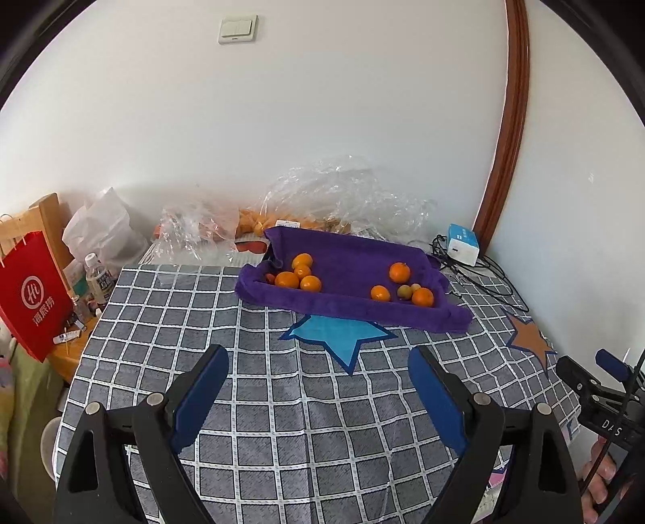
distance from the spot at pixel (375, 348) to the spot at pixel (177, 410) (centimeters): 31.5
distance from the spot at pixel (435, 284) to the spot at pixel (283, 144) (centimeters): 46.4
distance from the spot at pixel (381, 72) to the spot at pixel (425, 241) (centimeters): 46.5
